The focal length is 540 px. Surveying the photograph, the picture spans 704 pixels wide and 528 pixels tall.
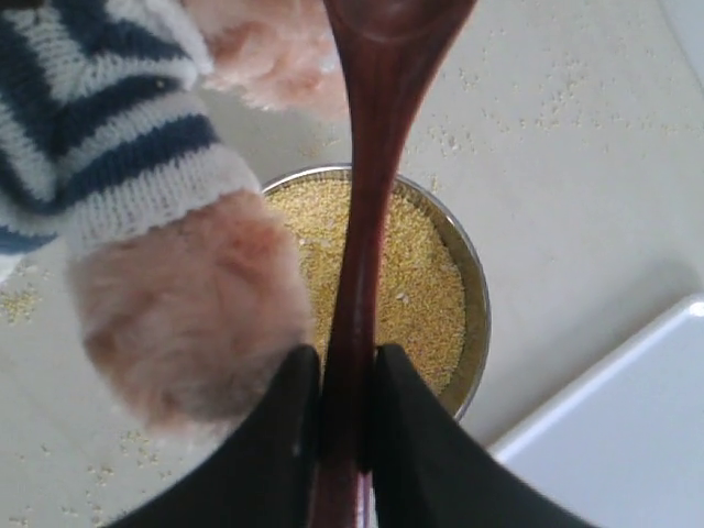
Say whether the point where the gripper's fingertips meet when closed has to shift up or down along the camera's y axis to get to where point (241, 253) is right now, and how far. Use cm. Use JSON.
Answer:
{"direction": "up", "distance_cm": 2.9}

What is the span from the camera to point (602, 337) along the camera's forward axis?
1.170ft

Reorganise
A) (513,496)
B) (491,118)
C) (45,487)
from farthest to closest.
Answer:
(491,118) → (45,487) → (513,496)

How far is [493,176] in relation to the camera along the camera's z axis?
1.096 ft

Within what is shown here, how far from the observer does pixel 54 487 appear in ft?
0.81

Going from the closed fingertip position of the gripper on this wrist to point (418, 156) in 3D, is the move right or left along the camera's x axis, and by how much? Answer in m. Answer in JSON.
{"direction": "right", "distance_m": 0.041}

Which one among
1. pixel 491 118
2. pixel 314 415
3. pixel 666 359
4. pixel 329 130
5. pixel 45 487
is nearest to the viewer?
pixel 314 415

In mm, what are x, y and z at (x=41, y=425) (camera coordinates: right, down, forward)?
(-138, 82, 245)

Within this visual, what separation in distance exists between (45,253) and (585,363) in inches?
12.44

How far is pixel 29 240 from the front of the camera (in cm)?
12.8

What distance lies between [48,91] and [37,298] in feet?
0.57

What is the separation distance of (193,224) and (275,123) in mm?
183

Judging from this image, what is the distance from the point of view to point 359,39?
0.347 feet

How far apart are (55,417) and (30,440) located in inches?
0.54

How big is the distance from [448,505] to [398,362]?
1.73 inches

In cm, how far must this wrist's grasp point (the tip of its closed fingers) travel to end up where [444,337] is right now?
14.7

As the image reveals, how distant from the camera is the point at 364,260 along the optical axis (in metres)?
0.11

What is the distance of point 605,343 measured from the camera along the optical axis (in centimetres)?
35.7

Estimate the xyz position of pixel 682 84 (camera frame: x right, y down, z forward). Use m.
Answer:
(0.240, -0.113, 0.393)

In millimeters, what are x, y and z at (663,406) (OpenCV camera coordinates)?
(212, 112, 369)

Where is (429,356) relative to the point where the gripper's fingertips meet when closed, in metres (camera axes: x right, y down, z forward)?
(0.039, 0.024, 0.139)

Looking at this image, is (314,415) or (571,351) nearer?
(314,415)

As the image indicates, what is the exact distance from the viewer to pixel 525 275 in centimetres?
33.9

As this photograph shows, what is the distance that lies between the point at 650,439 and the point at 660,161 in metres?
0.19

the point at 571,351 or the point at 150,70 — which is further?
the point at 571,351

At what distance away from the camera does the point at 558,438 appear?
0.34 meters

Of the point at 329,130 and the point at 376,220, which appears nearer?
the point at 376,220
